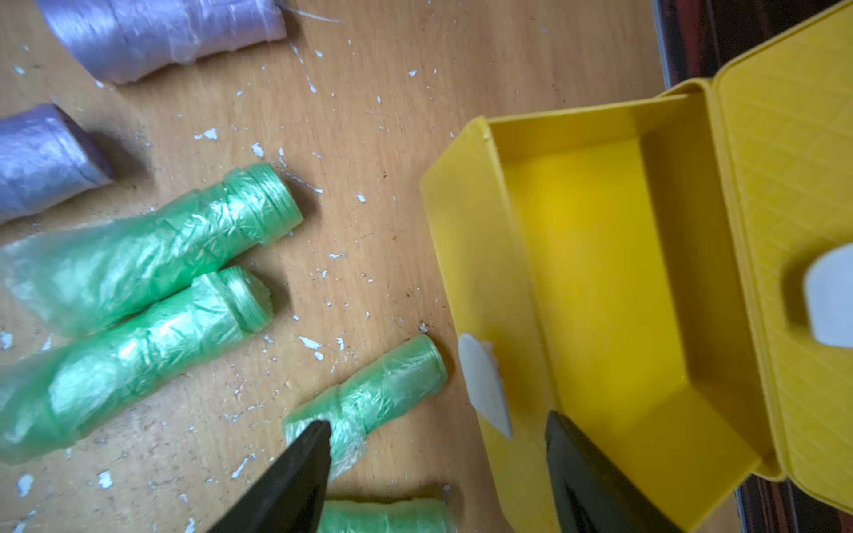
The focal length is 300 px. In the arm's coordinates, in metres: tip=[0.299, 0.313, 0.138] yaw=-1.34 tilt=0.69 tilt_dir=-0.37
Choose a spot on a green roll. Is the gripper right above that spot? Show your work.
Green roll: pixel (383, 392)
Spot straight below the gripper: (356, 355)
Offset right in the image ≈ 0.011 m
Offset up in the image ≈ -0.016 m
Image right, in the arm's axes = (cos(yaw), sin(yaw)) = (cos(-1.34), sin(-1.34)) = (0.229, -0.973)
Image up, in the arm's axes = (-sin(yaw), cos(yaw)) = (0.973, 0.229)
Move = offset right · image right + offset up · image up = 0.011 · (0.229, -0.973) + (-0.016) · (0.973, 0.229) = (-0.013, -0.014) m
New position = tip + move = (0.299, 0.313) + (-0.013, -0.014) = (0.286, 0.299) m
Distance to move = √((-0.013)² + (-0.014)²) = 0.019 m
Lined up (within 0.02 m)? 0.019 < 0.02, so yes
